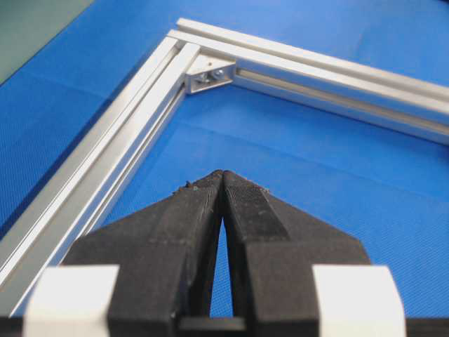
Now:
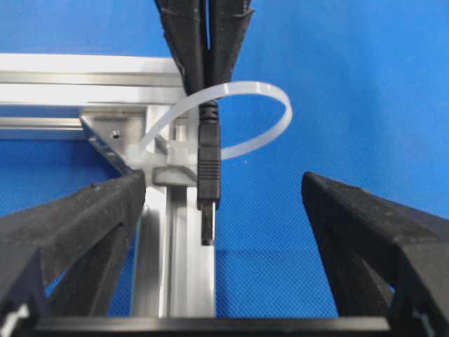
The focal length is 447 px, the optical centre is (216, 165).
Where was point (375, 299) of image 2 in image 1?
on the gripper
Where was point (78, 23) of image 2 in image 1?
[438, 78]
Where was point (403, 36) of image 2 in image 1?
out of view
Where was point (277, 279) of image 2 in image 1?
out of view
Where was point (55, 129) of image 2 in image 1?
[444, 133]
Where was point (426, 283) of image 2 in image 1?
on the gripper
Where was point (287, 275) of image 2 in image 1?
out of view
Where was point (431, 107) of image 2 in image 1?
out of view
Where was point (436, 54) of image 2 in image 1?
out of view
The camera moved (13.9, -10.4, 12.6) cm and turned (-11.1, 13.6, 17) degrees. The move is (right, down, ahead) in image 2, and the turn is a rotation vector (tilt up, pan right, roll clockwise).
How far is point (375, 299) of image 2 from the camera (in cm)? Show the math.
Same point in image 1: it moves with the camera, so can't triangulate
Estimated depth ≈ 11.0 cm
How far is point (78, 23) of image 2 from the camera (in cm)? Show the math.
Same point in image 1: (438, 78)
Lens distortion: small
With the camera's turn undone = (438, 78) rotated by (11.1, -13.6, -17) degrees = (283, -52)
Parallax in x = 283 - 78 = 205 px
Pixels from centre = 283 - 216 = 67 px
Depth = (focal length × move right - pixels from centre × move ahead) / parallax = (447 × 13.9 - 67 × 12.6) / 205 = (6213.3 - 844.2) / 205 = 5369.1 / 205 = 26.2 cm
